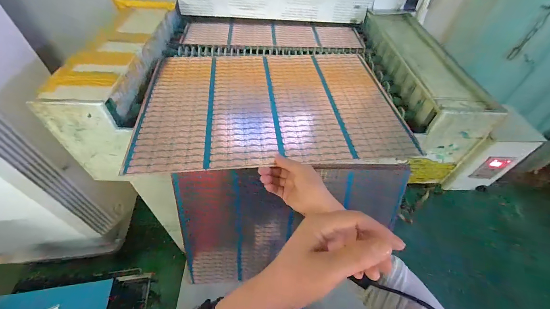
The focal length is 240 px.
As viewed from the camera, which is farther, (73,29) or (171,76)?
(73,29)

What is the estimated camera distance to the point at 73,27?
1.015 m

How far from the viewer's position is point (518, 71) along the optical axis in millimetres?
1239

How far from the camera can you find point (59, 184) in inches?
36.68

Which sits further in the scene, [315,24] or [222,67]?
[315,24]

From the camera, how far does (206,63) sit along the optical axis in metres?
0.694

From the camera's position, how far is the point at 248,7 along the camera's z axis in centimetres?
88.7

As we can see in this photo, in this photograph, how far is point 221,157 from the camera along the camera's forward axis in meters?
0.480

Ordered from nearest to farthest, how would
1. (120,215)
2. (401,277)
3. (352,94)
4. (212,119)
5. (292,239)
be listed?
(292,239) < (401,277) < (212,119) < (352,94) < (120,215)

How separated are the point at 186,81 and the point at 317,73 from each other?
355 mm

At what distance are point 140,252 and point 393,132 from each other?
4.437 ft

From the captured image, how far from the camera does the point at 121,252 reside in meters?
1.266

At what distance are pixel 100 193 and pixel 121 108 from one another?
2.490 feet

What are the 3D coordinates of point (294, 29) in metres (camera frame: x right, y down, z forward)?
(0.069, -0.453, 0.880)

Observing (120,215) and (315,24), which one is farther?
(120,215)

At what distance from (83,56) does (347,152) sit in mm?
659

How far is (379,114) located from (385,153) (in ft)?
0.407

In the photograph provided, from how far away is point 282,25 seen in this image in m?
0.905

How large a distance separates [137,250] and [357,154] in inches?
51.02

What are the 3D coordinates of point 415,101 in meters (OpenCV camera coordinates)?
(0.359, -0.136, 0.621)

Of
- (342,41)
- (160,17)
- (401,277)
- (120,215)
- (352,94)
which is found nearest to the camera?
(401,277)

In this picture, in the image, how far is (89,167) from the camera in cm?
62.0

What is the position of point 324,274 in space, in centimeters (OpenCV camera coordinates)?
(4.6, 11.0, 22.3)
